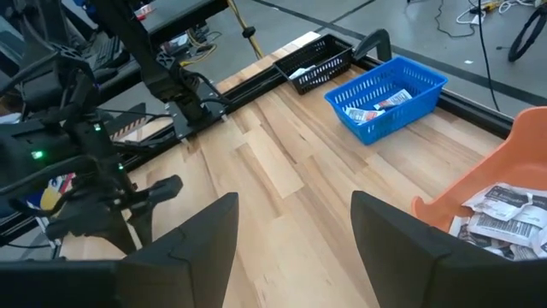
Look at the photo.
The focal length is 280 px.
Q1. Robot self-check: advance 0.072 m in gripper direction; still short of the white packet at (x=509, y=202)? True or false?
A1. true

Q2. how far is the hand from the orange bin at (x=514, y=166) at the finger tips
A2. ~0.353 m

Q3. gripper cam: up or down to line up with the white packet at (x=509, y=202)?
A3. down

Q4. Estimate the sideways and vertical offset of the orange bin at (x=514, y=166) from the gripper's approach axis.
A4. right 0.278 m / down 0.070 m

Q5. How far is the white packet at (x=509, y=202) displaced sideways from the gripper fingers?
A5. right 0.245 m

